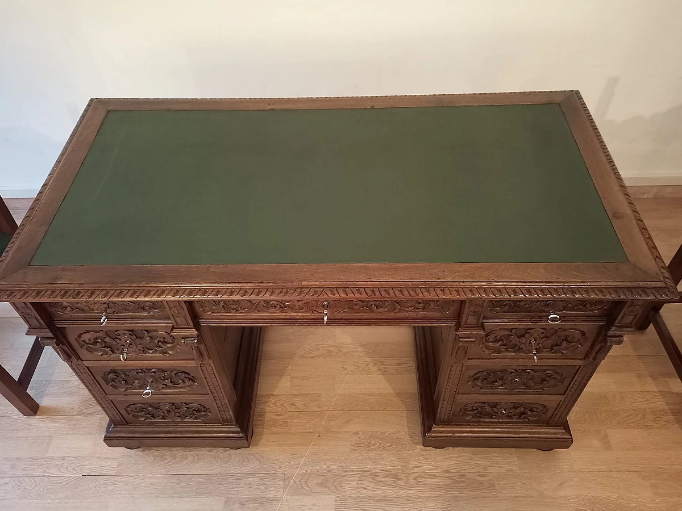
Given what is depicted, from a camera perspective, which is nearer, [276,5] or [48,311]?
[48,311]

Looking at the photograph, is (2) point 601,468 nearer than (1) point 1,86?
Yes

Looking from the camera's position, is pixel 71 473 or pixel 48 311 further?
pixel 71 473

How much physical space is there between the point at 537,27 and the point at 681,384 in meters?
1.24

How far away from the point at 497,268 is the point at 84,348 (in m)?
0.96

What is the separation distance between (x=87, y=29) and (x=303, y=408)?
141cm

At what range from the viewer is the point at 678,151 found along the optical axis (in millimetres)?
1960

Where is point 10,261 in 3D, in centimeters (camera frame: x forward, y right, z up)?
(101, -67, -1)

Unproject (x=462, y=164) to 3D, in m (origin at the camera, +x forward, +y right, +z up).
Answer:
(1.19, 0.29, 0.22)

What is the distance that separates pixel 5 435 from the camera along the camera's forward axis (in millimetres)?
1539

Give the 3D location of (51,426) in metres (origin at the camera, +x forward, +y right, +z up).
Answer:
(1.56, -0.92, -0.54)

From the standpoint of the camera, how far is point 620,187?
110 centimetres

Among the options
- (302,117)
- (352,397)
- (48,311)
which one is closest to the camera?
(48,311)

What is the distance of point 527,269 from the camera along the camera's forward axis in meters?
0.96

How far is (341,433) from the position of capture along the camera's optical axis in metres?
1.52

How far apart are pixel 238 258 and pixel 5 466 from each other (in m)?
1.12

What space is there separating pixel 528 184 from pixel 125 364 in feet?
3.47

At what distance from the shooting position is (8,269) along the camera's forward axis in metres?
0.99

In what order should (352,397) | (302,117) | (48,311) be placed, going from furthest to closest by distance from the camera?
1. (352,397)
2. (302,117)
3. (48,311)

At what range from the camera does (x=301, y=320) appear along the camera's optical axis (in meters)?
1.11

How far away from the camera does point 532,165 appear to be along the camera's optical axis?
118cm

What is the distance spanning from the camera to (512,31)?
1603 millimetres

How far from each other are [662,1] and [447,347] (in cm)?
129
